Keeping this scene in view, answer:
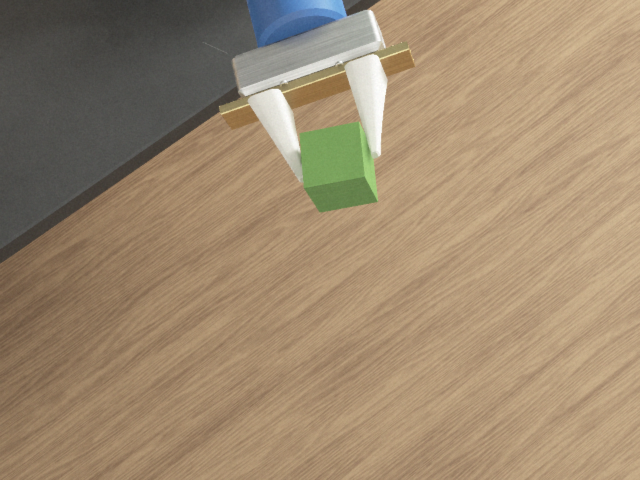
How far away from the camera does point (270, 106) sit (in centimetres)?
65.6

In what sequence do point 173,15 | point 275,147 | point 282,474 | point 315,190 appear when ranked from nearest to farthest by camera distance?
point 315,190
point 173,15
point 282,474
point 275,147

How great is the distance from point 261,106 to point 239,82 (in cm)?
2.3

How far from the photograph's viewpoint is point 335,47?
2.163 ft

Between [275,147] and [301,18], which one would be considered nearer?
[301,18]

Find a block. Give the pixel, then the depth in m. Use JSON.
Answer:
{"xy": [338, 167], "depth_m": 0.626}

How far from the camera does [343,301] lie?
1.747 m

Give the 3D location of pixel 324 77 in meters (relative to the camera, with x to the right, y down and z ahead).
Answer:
(0.003, -0.093, 0.658)

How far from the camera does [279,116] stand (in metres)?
0.655

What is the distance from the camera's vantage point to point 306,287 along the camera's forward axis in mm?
1753

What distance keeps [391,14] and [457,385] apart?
0.616 metres

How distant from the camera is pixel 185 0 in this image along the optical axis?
0.962 m

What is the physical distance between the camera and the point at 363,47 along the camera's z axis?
0.655 meters

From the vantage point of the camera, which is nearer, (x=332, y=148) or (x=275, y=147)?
(x=332, y=148)

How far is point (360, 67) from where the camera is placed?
2.127ft

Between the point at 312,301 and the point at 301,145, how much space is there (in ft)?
3.672

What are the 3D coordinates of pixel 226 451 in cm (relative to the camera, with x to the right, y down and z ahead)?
(-13.7, 31.0, 168.5)

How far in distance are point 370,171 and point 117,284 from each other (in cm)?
116.7
